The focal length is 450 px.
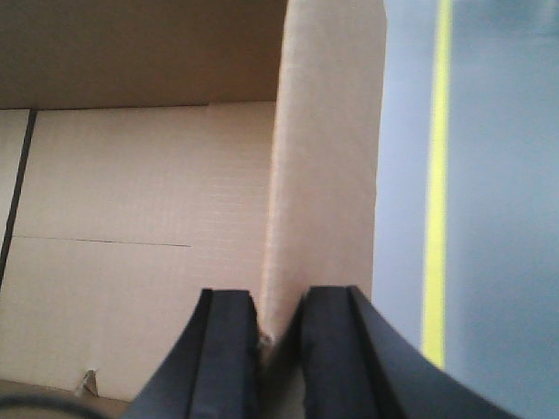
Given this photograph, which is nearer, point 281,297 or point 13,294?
point 281,297

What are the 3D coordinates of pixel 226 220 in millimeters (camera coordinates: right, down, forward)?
(-42, 8, 364)

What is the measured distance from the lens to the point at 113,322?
37.0 centimetres

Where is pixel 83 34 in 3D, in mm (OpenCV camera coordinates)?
(-119, -106, 274)

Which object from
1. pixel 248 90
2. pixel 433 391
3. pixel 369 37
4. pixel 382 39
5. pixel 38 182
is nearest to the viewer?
pixel 433 391

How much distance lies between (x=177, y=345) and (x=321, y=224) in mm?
57

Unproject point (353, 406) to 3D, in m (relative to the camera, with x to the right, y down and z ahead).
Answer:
(0.012, 0.032, 0.075)

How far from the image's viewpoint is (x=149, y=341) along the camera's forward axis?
34.9 cm

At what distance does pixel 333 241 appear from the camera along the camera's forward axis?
14.2 centimetres

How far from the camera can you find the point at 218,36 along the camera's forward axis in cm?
25.5

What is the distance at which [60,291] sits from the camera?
1.233ft

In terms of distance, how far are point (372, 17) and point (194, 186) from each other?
0.700 ft

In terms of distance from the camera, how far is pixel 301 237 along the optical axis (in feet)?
0.376

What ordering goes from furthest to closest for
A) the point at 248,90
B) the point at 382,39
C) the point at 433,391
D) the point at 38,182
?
1. the point at 38,182
2. the point at 248,90
3. the point at 382,39
4. the point at 433,391

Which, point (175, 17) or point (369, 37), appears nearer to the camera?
point (369, 37)

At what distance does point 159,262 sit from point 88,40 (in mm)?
166

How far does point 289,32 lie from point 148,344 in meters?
0.291

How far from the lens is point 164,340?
1.140 feet

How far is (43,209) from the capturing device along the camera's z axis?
16.05 inches

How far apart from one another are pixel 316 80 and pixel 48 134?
382 millimetres

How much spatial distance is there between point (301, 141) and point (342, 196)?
0.040m

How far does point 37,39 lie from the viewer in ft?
0.939

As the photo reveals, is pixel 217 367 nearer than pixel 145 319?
Yes
